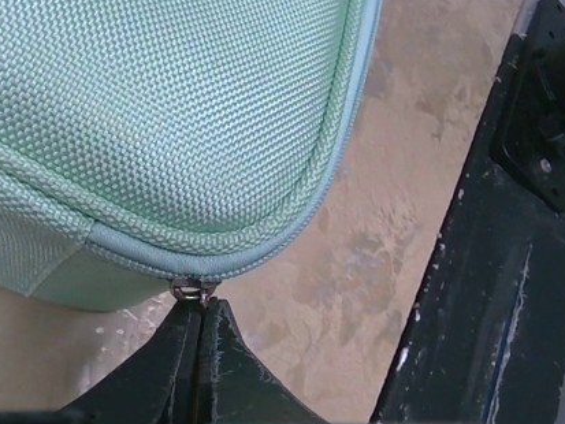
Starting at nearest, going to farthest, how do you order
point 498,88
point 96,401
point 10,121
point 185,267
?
point 96,401 → point 10,121 → point 185,267 → point 498,88

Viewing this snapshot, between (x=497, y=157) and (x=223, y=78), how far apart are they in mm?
276

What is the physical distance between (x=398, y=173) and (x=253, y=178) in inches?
7.71

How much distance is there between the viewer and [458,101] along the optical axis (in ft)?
1.194

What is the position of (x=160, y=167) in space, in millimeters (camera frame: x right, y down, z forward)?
(-26, -10, 113)

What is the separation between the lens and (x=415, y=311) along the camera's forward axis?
0.282m

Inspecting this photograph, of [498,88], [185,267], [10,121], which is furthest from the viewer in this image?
[498,88]

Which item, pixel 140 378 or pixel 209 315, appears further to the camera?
pixel 209 315

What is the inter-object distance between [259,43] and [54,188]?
0.225 ft

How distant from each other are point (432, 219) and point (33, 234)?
245mm

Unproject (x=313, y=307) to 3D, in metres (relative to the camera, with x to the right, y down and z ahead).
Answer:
(0.014, 0.044, 0.247)

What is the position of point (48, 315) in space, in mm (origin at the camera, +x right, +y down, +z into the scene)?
(-82, 36, 180)

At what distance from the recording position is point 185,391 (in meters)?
0.082

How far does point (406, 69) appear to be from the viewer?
1.124ft

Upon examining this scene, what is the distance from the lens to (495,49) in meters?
0.413

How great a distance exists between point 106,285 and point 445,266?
0.210m

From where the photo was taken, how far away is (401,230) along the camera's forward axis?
29.6 centimetres

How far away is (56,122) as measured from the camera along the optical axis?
10.3 cm

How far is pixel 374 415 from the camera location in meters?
0.248

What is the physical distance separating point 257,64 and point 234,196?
3.9cm

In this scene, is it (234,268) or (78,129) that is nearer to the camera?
(78,129)

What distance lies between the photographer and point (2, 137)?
99 mm

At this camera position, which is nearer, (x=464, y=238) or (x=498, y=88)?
(x=464, y=238)
